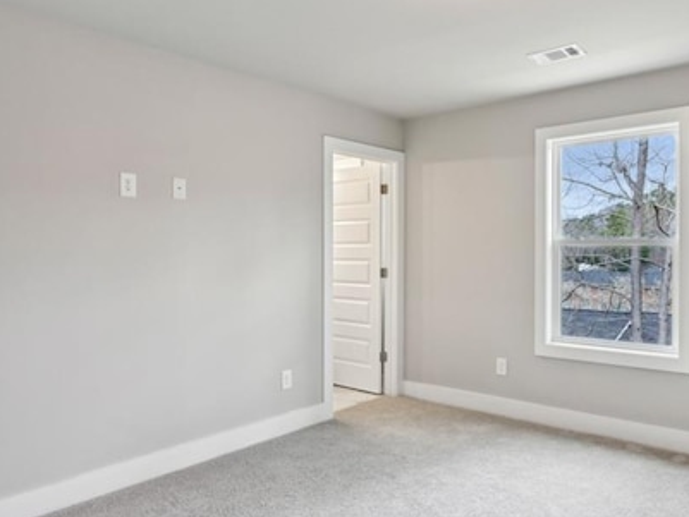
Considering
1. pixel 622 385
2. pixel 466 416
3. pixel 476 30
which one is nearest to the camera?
pixel 476 30

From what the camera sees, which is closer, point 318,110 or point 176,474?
point 176,474

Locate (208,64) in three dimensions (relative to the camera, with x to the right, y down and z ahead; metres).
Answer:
(-0.79, -1.17, 3.58)

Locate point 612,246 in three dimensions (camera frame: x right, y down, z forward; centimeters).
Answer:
(182, -8, 368)

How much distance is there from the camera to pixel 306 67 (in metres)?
3.59

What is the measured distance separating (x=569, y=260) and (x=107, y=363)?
2.96 m

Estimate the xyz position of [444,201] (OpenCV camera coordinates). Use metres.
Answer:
(0.82, -0.46, 4.59)

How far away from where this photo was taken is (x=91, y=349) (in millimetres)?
3139

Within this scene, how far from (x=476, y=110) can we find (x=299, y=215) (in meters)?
1.60

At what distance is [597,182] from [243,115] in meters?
2.40

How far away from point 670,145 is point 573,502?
7.40 feet

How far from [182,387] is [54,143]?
148 centimetres

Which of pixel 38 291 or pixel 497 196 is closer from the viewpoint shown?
pixel 38 291

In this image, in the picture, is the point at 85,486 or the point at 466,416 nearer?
the point at 85,486

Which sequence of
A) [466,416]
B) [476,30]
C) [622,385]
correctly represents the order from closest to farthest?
[476,30] < [622,385] < [466,416]

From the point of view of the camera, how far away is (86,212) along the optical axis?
122 inches

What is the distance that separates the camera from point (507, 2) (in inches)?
100.0

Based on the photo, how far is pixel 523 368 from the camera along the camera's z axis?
409cm

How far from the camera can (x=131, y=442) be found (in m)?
3.28

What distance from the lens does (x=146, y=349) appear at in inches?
132

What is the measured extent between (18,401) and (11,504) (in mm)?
460

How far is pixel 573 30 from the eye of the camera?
2.79 metres

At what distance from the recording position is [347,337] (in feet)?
17.2
